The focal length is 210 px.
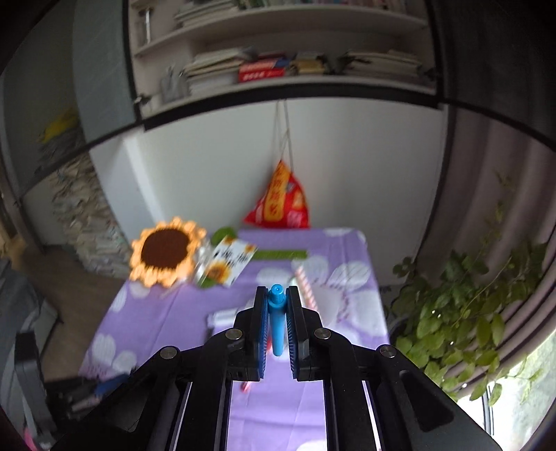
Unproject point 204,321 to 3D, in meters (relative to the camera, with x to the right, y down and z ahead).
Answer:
(-0.131, 0.154, 0.357)

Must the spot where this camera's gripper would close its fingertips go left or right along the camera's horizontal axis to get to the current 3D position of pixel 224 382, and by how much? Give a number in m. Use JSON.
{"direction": "left", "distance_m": 0.018}

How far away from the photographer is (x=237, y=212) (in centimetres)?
76.4

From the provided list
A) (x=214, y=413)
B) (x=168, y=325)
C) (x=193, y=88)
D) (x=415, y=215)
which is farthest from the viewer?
(x=415, y=215)

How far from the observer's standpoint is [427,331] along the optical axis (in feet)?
1.19

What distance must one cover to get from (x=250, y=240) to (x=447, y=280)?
50.8 centimetres

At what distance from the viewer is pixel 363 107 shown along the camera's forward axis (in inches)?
19.67

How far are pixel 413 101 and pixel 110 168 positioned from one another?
1.08m

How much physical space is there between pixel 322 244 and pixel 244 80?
1.691 feet

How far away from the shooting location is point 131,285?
441 mm

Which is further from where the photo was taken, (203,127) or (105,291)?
(105,291)

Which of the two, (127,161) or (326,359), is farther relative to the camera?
(127,161)

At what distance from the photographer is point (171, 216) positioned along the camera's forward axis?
801mm

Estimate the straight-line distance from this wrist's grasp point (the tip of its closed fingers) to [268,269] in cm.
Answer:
31.7

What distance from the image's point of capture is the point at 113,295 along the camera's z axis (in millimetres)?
1094

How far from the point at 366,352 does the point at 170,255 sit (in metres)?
0.45

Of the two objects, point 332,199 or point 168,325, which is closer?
point 168,325

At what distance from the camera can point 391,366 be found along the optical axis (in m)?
0.06

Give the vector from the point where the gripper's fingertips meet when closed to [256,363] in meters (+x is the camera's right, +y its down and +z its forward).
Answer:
(-0.009, 0.012, -0.058)

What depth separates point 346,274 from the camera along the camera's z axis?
0.41 meters

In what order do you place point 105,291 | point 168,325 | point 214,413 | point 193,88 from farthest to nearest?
point 105,291 → point 193,88 → point 168,325 → point 214,413

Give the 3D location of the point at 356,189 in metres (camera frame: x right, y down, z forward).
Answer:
(0.265, -0.159, 0.666)

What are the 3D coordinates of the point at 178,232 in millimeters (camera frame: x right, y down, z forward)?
(-231, -11, 472)

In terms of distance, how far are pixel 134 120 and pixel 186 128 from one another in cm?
22.6

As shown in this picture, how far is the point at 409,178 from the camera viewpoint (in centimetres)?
61.2

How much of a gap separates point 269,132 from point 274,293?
57.6cm

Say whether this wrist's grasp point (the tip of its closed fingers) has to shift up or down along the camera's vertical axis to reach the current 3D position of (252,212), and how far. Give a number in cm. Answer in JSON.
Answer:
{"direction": "up", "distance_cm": 10.9}
